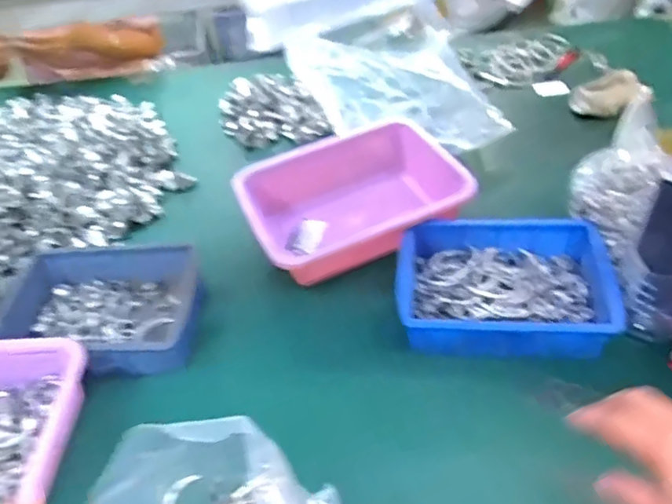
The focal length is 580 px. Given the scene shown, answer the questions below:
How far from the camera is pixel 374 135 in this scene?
2.774ft

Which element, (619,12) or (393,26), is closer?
(393,26)

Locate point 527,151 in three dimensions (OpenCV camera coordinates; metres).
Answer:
(0.327, -0.173, 0.992)

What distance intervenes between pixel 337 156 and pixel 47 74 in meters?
0.822

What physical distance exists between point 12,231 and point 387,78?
0.680 meters

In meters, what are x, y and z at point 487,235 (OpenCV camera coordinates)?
(0.195, -0.021, 0.747)

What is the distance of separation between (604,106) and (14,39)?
3.549ft

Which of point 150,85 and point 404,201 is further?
point 150,85

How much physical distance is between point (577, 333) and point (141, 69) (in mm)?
1071

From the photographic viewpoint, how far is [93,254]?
2.731ft

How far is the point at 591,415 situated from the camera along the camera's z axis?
1.343 ft

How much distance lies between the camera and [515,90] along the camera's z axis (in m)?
1.055

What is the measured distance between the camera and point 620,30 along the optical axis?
4.256 feet

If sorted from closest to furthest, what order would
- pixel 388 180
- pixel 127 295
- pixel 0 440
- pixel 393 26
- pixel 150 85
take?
pixel 0 440, pixel 127 295, pixel 388 180, pixel 393 26, pixel 150 85

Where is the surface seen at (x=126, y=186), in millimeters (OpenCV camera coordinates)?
(-338, -106, 935)

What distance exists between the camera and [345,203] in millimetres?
864

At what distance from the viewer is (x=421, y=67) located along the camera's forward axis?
3.379ft

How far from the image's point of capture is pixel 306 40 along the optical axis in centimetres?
104.9

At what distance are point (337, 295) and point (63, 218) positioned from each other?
430 millimetres

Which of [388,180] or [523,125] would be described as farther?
[523,125]

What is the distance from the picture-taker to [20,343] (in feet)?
2.283

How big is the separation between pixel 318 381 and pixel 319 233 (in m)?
0.216

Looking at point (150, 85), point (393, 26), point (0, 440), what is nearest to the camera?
point (0, 440)
